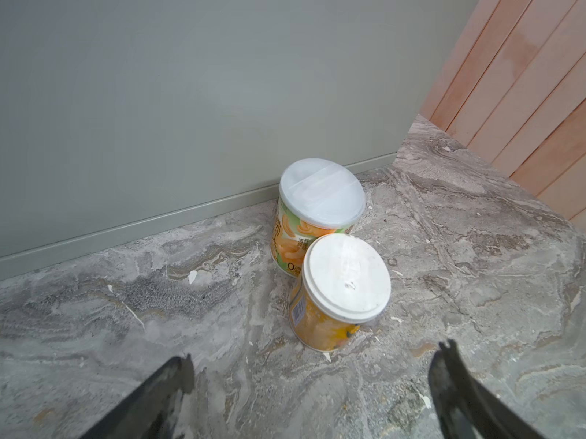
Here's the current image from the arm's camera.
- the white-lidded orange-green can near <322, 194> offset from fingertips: right: 1.5 cm, then up: 1.8 cm, then forward: 13.1 cm
